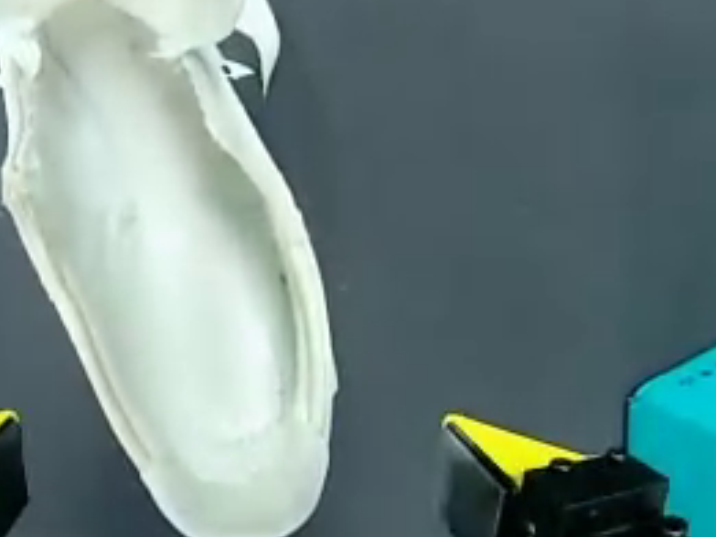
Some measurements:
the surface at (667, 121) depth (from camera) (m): 0.29
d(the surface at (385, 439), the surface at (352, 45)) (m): 0.18
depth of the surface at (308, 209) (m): 0.25
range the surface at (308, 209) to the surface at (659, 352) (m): 0.22
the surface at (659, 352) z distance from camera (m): 0.30
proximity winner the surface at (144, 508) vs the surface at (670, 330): surface at (144, 508)
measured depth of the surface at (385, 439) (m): 0.27
